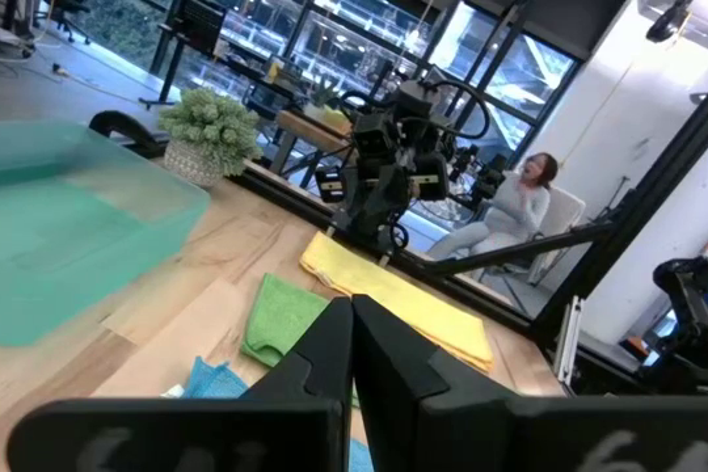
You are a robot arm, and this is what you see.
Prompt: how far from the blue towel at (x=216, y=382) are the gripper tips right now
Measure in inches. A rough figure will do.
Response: 8 in

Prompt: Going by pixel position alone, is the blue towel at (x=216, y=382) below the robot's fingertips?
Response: yes

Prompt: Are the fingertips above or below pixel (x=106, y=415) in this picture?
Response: above

